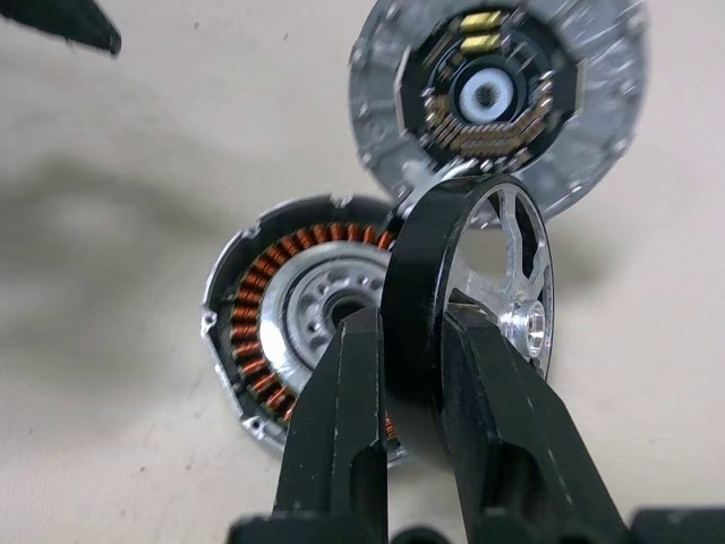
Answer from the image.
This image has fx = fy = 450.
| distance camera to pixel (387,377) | 92mm. |
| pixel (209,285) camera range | 147mm. |
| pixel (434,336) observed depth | 87mm. |
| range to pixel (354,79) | 138mm. |
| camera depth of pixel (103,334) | 150mm. |
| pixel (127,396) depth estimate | 143mm. |
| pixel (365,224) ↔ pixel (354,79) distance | 50mm. |
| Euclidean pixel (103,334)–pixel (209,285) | 41mm. |
